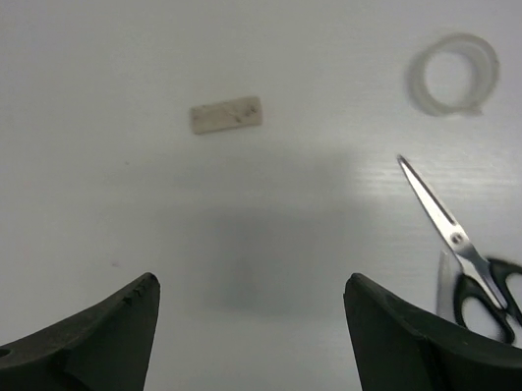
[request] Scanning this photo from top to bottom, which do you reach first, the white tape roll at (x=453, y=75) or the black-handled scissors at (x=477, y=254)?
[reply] The white tape roll.
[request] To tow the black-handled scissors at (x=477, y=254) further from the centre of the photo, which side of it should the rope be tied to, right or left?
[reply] Right.
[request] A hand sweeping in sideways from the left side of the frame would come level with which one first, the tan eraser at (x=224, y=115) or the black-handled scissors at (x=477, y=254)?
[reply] The tan eraser.
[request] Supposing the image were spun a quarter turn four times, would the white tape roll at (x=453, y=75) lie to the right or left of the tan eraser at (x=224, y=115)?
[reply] Right.
